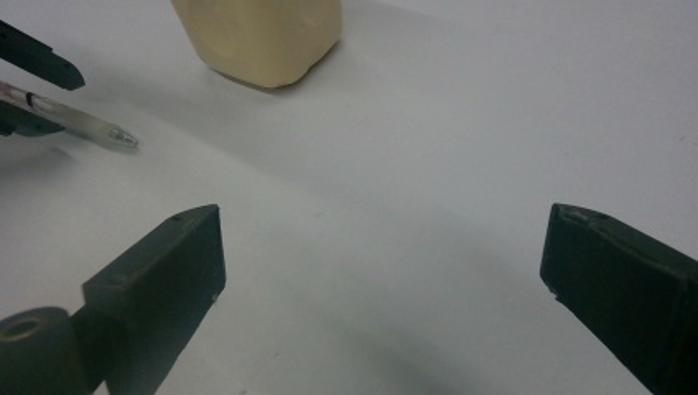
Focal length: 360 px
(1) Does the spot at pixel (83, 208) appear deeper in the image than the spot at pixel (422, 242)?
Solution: Yes
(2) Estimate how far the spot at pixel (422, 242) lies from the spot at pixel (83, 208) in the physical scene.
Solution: 17.7 cm
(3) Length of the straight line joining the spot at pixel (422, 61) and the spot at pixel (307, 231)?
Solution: 14.2 cm
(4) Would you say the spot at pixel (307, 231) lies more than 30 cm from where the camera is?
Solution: No
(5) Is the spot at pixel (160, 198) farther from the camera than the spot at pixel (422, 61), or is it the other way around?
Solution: The spot at pixel (422, 61)
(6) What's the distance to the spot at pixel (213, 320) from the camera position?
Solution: 15.0 cm
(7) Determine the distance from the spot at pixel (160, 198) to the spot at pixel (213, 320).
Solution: 7.7 cm
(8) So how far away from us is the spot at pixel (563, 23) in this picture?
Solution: 24.6 cm
